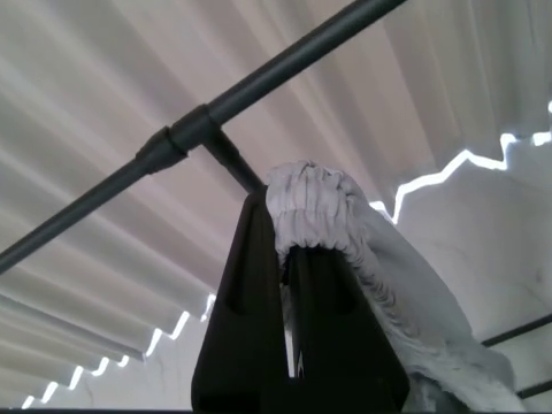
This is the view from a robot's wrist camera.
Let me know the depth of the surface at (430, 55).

Its depth is about 117 centimeters.

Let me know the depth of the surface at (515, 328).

Its depth is about 112 centimeters.

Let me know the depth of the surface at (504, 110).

Its depth is about 133 centimeters.

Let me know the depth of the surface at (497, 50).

Its depth is about 117 centimeters.

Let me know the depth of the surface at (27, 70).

Its depth is about 84 centimeters.

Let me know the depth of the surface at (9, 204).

Its depth is about 107 centimeters.

